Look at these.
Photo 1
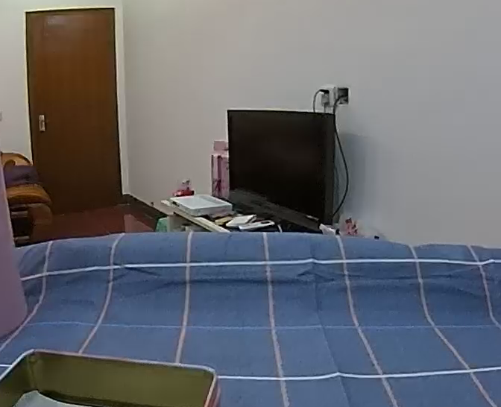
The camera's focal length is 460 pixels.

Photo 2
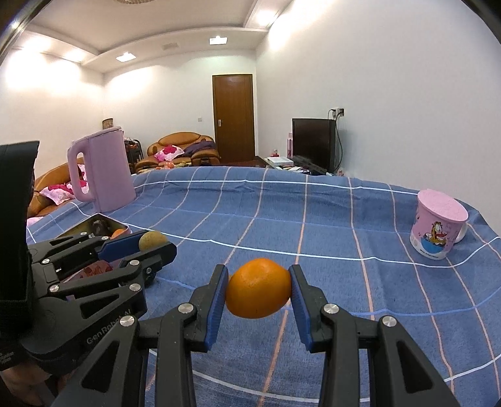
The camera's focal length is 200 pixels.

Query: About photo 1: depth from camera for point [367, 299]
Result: It's roughly 48.8cm from the lens.
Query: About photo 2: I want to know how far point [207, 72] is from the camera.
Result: Approximately 362.5cm.
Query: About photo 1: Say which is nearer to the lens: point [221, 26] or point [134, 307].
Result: The nearer one is point [134, 307].
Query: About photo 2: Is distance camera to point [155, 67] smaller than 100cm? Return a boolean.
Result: False
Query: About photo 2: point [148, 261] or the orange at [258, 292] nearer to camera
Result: The orange at [258, 292] is in front.
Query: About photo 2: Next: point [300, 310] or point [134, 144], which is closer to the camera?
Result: Point [300, 310] is nearer the lens.
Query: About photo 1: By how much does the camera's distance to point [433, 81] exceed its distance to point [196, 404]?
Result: Point [433, 81] sits 113.7cm further back.
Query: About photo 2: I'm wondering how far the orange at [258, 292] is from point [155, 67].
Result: About 491.4cm.
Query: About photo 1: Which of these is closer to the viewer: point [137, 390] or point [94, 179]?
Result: It looks like point [137, 390] is nearer.
